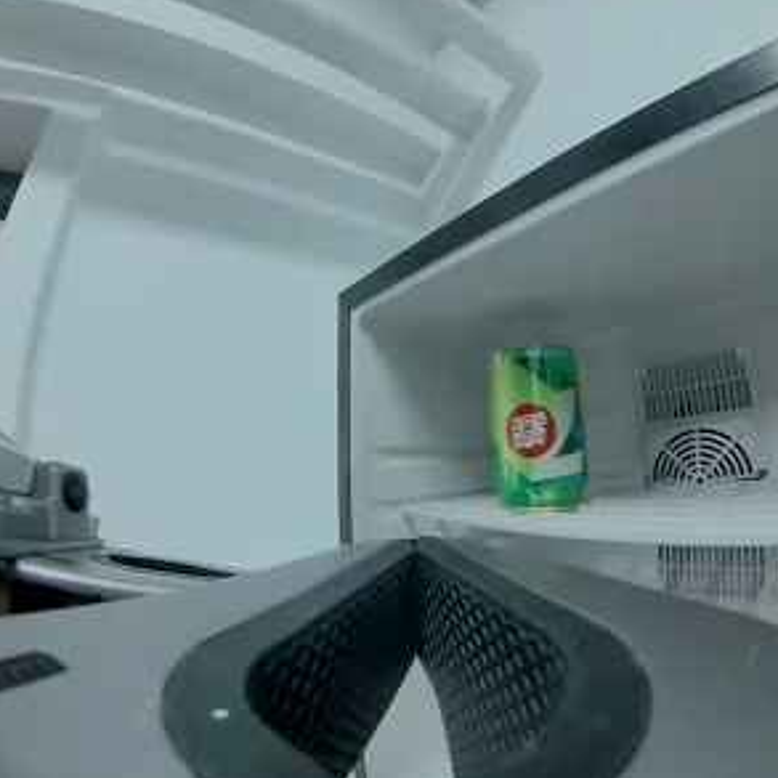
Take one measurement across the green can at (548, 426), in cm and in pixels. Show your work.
True size ≈ 5.9 cm
Endpoints: (492, 431), (582, 424)
Size in pixels = √((582 − 492)² + (431 − 424)²) = 90 px
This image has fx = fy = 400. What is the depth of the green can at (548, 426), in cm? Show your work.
Distance = focal length × true size ÷ size in pixels = 400 × 5.9 ÷ 90 = 26.2 cm
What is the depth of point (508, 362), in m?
0.262
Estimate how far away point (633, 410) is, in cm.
32.9
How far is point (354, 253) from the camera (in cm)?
107.9
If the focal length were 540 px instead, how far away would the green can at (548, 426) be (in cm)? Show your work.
Distance = focal length × true size ÷ size in pixels = 540 × 5.9 ÷ 90 = 35.4 cm
